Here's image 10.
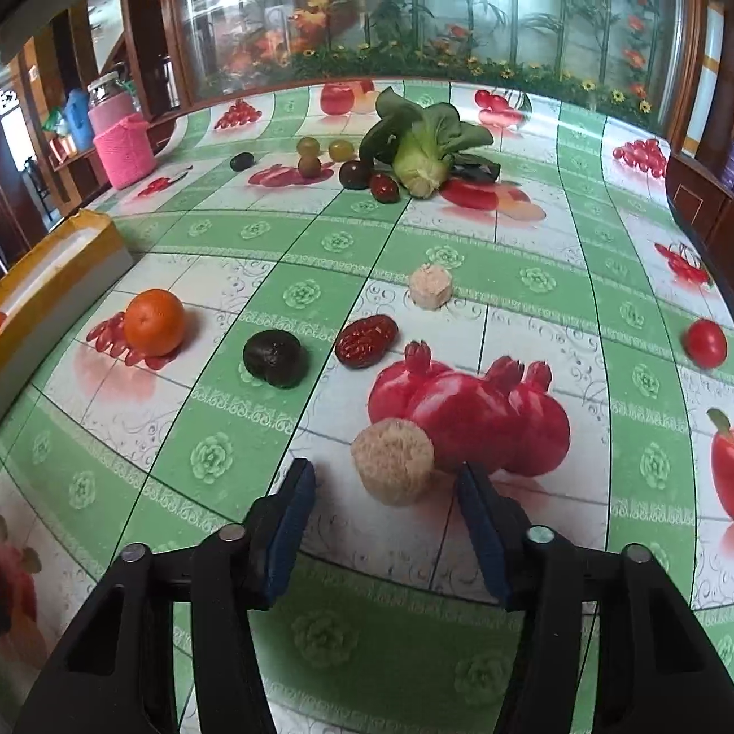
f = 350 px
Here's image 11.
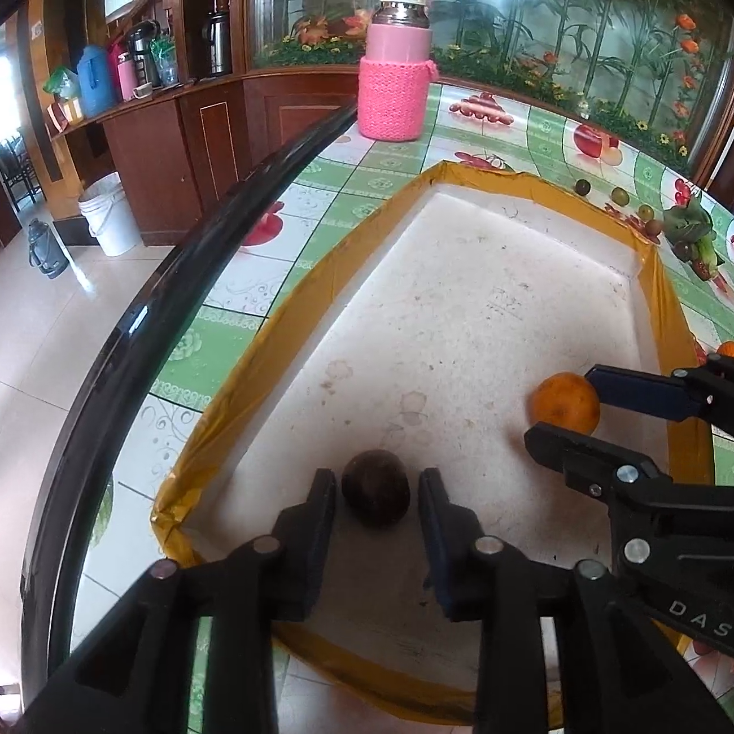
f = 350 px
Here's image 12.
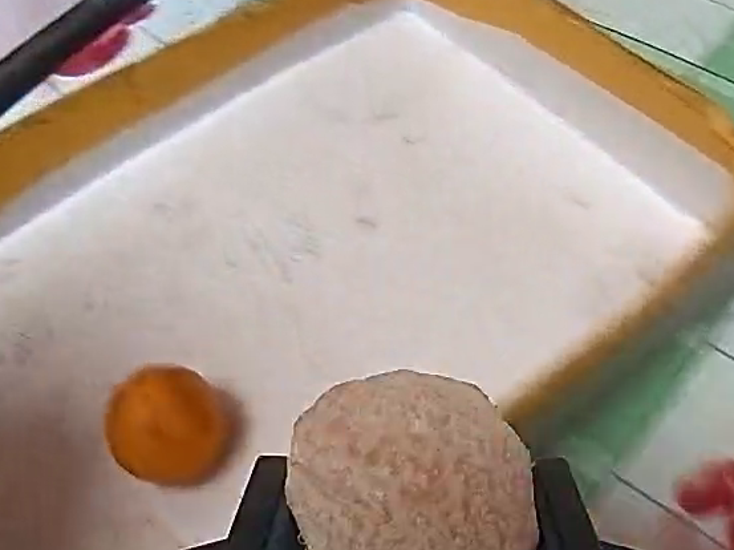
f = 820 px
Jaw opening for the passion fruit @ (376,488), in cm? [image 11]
2.3

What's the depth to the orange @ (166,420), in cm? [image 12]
19.7

